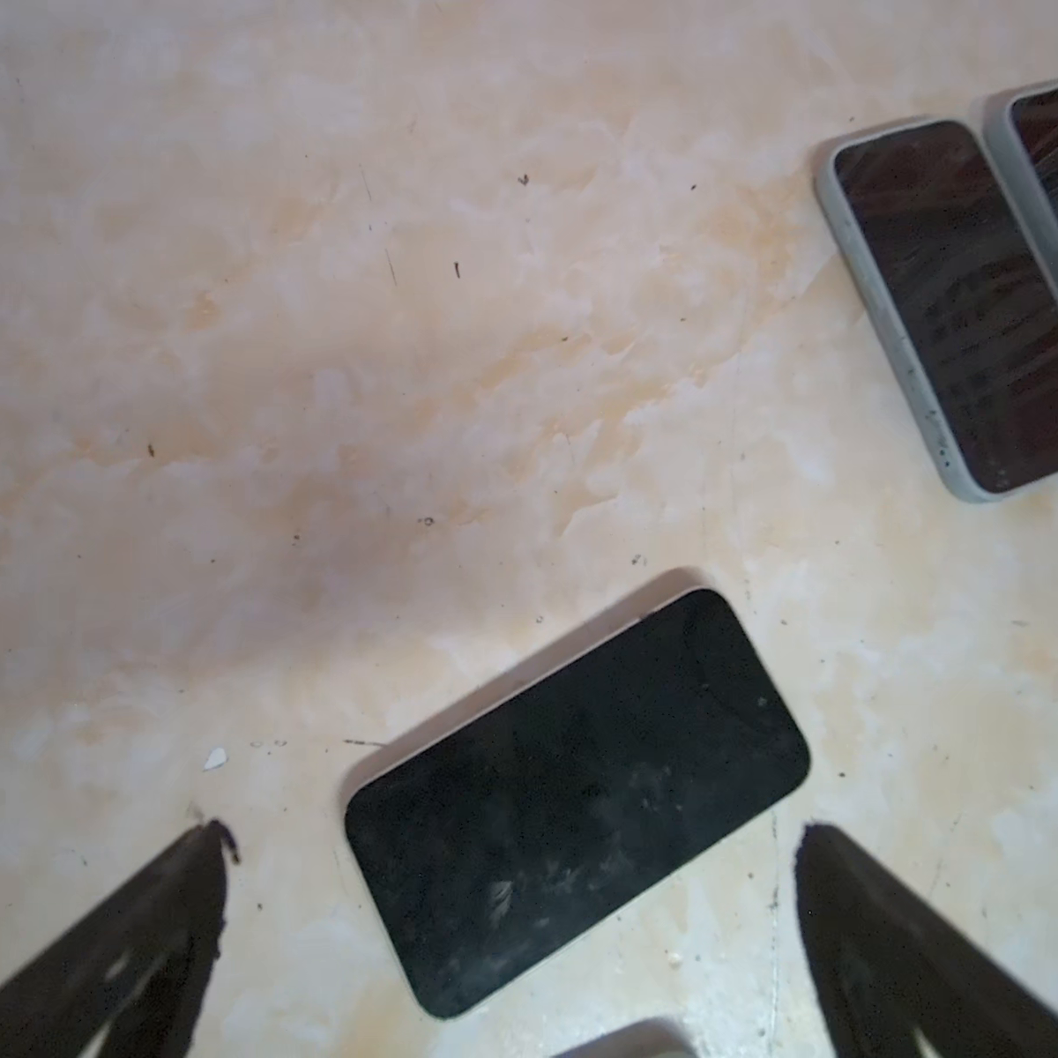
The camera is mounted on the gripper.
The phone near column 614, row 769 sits 19.6 cm from the camera.
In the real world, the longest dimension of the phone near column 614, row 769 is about 14.5 cm.
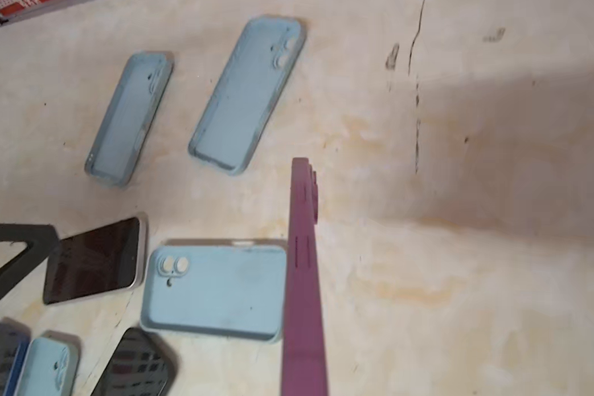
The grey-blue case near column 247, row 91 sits 37.6 cm from the camera.
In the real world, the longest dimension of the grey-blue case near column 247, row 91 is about 15.2 cm.
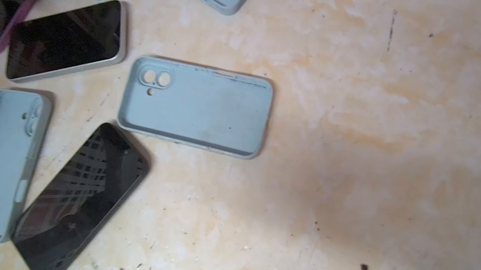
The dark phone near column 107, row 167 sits 22.2 cm from the camera.
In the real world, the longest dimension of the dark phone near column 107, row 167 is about 14.6 cm.
